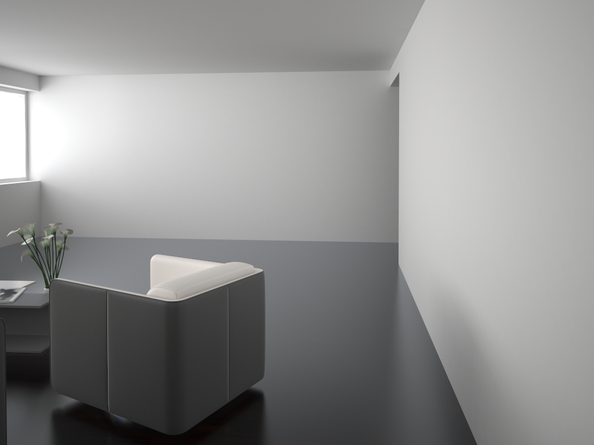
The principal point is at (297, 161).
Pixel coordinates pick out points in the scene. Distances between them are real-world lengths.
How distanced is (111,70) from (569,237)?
7140 millimetres

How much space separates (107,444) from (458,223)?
202cm

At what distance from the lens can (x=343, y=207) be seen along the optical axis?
7.49 metres

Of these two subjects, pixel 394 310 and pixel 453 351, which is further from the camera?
pixel 394 310

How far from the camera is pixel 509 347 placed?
1.86 meters

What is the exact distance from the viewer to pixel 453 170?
287cm

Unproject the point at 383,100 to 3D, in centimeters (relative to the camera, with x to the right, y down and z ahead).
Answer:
(126, -88, 740)

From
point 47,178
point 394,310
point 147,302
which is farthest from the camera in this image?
point 47,178

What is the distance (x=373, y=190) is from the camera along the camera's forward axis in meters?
7.44

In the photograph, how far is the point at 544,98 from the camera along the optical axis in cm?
153

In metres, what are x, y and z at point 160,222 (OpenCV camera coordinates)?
(-2.07, 0.93, 7.78)

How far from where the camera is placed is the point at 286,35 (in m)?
5.15

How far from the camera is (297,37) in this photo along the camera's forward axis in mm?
5231

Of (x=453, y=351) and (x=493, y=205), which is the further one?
(x=453, y=351)

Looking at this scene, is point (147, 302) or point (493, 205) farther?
point (147, 302)

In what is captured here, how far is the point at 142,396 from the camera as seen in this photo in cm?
238

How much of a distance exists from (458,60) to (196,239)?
5.80m

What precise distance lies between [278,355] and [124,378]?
116 centimetres

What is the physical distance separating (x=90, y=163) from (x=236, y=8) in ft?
15.6

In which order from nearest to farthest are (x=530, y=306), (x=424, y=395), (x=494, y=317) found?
1. (x=530, y=306)
2. (x=494, y=317)
3. (x=424, y=395)

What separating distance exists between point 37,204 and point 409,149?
234 inches

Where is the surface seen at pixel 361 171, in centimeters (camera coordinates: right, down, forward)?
(94, 15, 746)

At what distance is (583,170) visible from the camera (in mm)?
1272
